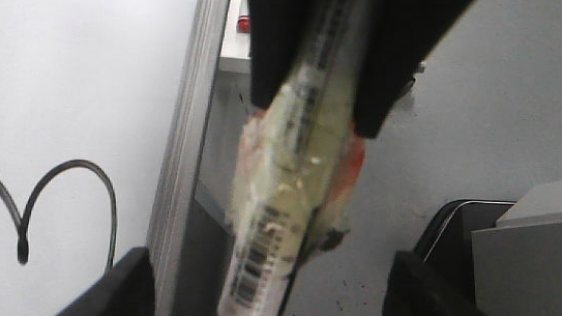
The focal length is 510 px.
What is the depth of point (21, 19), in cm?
21.4
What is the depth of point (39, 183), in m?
0.210
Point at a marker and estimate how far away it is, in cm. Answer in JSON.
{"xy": [298, 146], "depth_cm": 9.9}
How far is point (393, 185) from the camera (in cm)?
110.7
